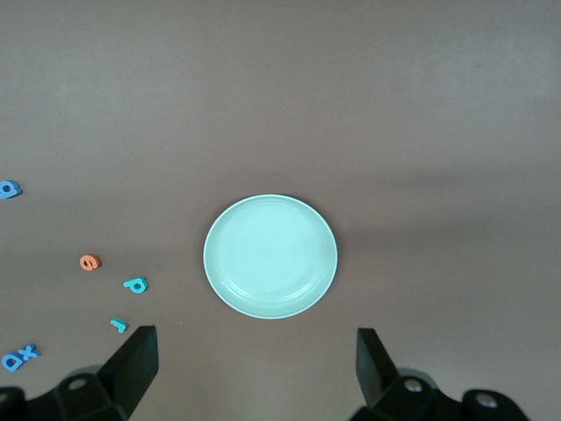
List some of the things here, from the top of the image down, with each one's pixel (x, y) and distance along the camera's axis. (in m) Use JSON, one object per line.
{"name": "blue plastic letter", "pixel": [9, 189], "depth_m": 0.499}
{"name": "light turquoise plate", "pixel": [266, 256], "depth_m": 0.524}
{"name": "orange plastic letter", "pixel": [88, 262], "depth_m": 0.522}
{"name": "blue plastic letter", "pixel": [138, 285], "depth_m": 0.539}
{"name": "blue plastic letter", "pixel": [121, 325], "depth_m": 0.553}
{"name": "blue plastic letter", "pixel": [27, 353], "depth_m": 0.563}

